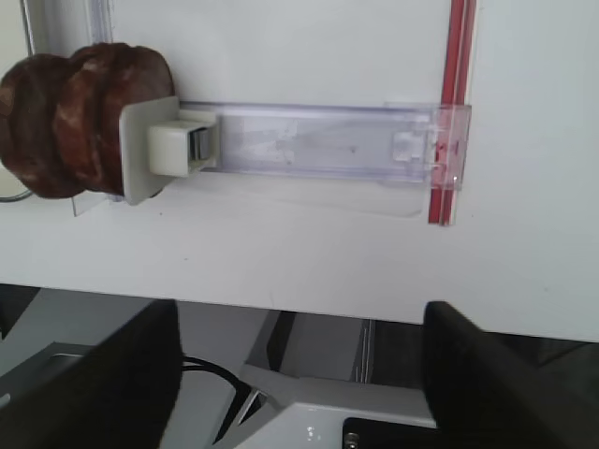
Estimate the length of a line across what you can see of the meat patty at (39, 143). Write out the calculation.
Physical size ≈ 5.4 cm
Edge pixels: (34, 56), (43, 196)
Apparent size = sqrt((43 - 34)^2 + (196 - 56)^2) = 140 px
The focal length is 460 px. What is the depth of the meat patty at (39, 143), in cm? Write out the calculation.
Depth = focal length * physical size / apparent size = 460 * 5.4 / 140 = 17.7 cm
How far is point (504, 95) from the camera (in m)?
0.200
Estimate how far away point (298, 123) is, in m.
0.216
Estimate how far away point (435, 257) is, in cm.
22.8
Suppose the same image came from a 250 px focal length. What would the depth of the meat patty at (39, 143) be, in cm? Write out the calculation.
Depth = focal length * physical size / apparent size = 250 * 5.4 / 140 = 9.6 cm
